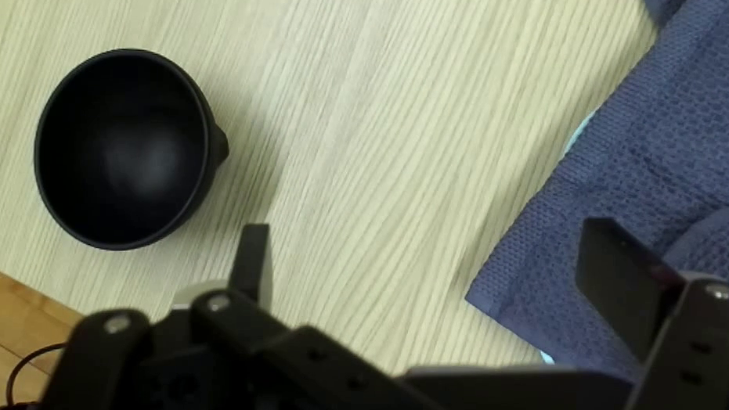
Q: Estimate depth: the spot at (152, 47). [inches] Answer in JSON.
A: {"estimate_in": 15.7}
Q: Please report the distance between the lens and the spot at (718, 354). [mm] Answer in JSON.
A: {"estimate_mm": 94}
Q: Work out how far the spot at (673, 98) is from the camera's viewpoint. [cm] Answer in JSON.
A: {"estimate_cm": 29.9}
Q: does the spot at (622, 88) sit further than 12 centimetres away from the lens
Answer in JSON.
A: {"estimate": true}
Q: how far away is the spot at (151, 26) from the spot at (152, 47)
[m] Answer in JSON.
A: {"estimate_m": 0.016}
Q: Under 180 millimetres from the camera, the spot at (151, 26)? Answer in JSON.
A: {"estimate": false}
